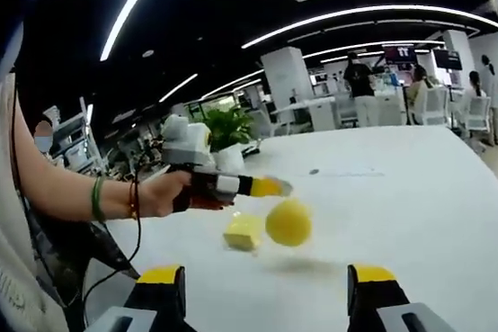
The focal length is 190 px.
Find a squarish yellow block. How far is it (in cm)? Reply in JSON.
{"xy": [242, 231], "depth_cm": 41.9}
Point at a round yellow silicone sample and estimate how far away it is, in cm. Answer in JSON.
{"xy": [289, 222], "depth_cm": 28.2}
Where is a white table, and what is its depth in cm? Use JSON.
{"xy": [426, 205], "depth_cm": 33.2}
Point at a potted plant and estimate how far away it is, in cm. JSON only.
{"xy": [229, 125], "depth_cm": 84.7}
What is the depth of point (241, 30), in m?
3.06
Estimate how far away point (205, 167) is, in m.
0.26
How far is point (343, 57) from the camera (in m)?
4.67
